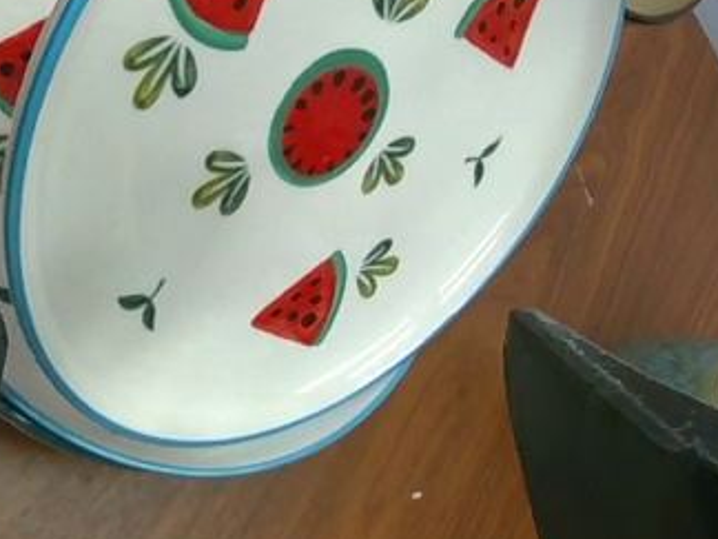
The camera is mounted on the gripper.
Prompt: Point <54, 262> — depth? Measure in m.
Response: 0.192 m.

Prompt: What's the range from the camera to point <34, 114>? Measure in m.
Response: 0.166 m.

Prompt: Which is the closer of the two, point <579, 533> or point <122, 112>?
Response: Point <579, 533>.

Prompt: Is point <216, 347> farther from the camera than point <439, 502>, or is it the other way around?
Response: Point <439, 502>.

Prompt: Checking: how far is point <357, 131> from my camera right now? Measure in m.
Response: 0.246 m.

